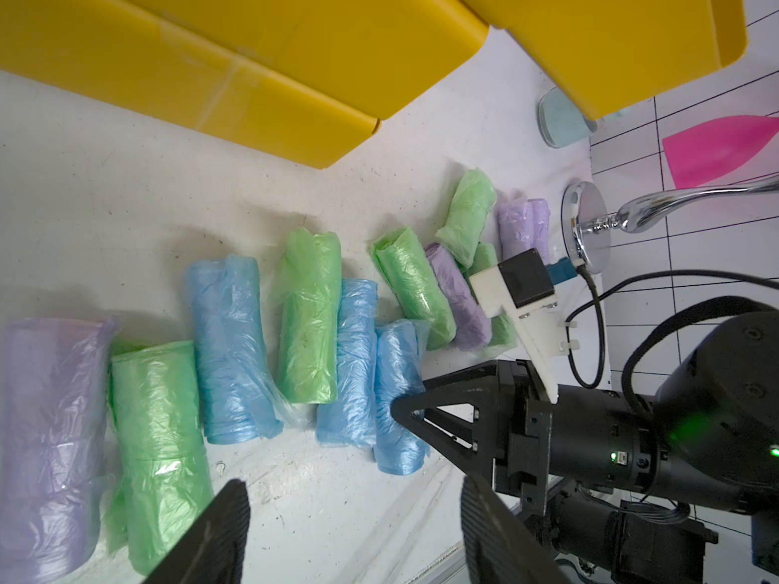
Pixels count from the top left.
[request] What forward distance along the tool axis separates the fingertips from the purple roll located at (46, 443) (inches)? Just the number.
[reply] 1.5
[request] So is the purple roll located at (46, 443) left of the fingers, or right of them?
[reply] left
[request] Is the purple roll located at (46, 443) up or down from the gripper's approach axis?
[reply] down
